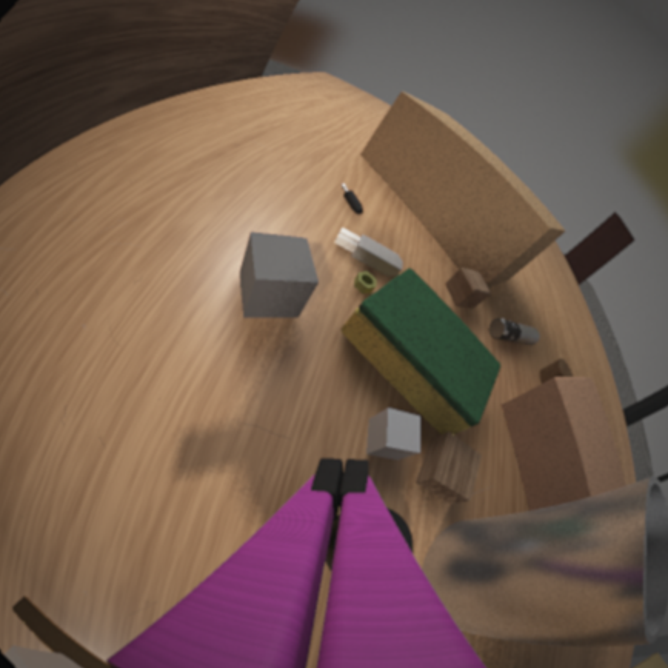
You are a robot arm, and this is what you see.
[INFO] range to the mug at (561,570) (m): 0.055
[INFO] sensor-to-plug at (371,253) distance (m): 0.203
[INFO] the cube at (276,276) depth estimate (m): 0.132
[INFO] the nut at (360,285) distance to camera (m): 0.191
